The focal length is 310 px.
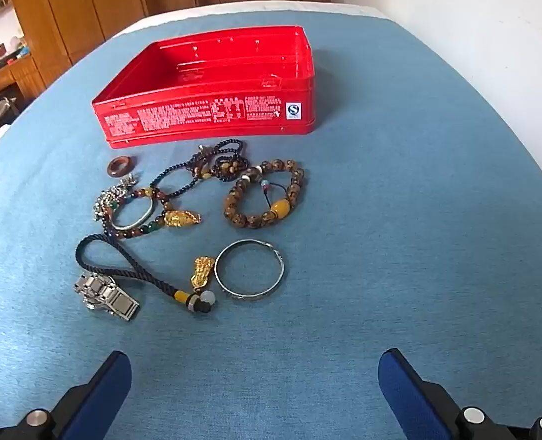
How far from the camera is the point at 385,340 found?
0.561 feet

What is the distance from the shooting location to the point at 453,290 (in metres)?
0.192

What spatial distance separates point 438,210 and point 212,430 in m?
0.245

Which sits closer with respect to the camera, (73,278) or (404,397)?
(404,397)

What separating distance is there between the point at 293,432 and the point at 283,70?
465 mm

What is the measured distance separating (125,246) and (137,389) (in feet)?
0.387

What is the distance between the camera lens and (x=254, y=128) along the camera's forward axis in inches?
12.34

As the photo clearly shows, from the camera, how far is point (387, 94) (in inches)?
15.46

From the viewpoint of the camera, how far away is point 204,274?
0.675ft

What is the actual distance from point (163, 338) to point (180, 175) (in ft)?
0.526

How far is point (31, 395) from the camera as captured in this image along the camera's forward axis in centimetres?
14.2

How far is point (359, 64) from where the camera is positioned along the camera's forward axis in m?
0.471

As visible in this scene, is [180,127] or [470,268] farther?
[180,127]

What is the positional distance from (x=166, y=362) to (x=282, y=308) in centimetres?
8.2

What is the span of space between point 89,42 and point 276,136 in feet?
7.703

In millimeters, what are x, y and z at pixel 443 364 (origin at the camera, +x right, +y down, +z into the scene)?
(112, 87, 157)

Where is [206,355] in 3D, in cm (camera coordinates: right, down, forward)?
(-3.9, 8.2, 16.9)

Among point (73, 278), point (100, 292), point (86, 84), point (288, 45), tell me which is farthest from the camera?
point (86, 84)

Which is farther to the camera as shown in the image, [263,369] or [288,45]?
[288,45]

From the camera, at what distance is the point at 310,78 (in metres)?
0.270

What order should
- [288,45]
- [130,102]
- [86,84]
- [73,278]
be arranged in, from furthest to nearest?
[86,84] → [288,45] → [130,102] → [73,278]

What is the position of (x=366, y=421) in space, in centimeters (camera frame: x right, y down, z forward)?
(5.6, 11.0, 13.8)

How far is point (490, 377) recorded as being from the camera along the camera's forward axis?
0.145m
